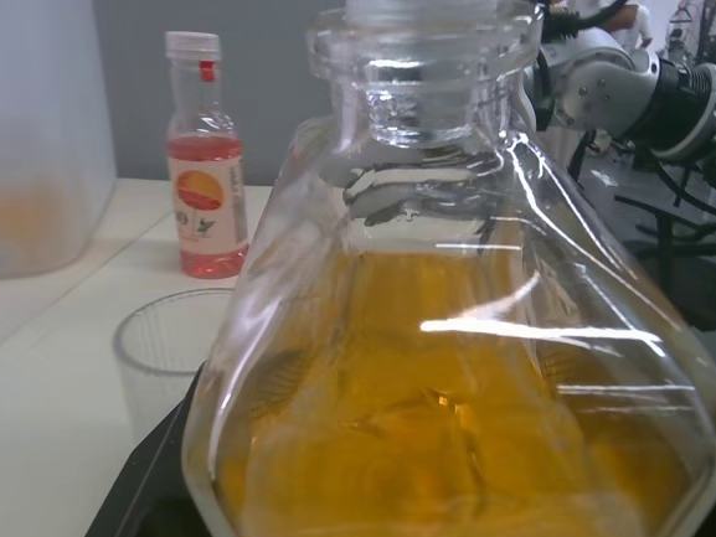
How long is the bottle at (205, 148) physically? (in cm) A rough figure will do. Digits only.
20
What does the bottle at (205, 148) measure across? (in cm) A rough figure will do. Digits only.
6
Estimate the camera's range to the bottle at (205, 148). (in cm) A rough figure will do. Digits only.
40
